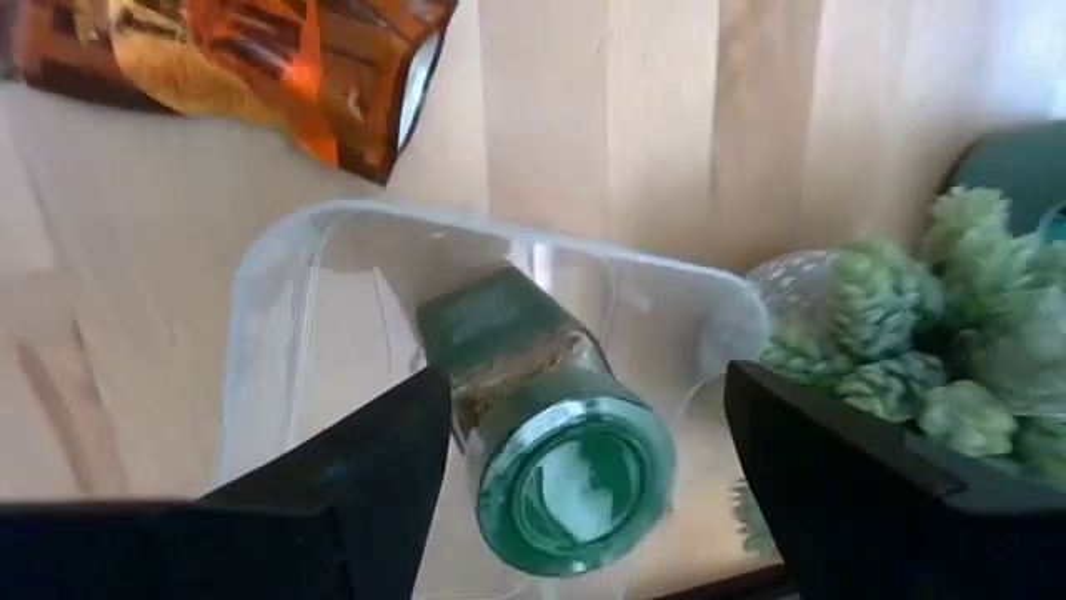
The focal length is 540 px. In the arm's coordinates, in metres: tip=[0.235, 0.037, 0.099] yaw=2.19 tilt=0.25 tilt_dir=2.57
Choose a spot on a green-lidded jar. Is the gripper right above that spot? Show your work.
Green-lidded jar: at (557, 450)
Going straight down, the gripper lands at: (571, 373)
Offset right in the image ≈ -0.006 m
Offset up in the image ≈ -0.012 m
Image right, in the arm's axes = (cos(yaw), sin(yaw)) = (cos(2.19), sin(2.19)) = (-0.580, 0.814)
Image up, in the arm's axes = (-sin(yaw), cos(yaw)) = (-0.814, -0.580)
Move = offset right × image right + offset up × image up = -0.006 × (-0.580, 0.814) + (-0.012) × (-0.814, -0.580) = (0.013, 0.002) m
Target = tip + move = (0.235, 0.037) + (0.013, 0.002) = (0.248, 0.039) m
Distance to move = √(0.013² + 0.002²) = 0.013 m
Lined up (within 0.02 m)? 0.013 < 0.02, so yes
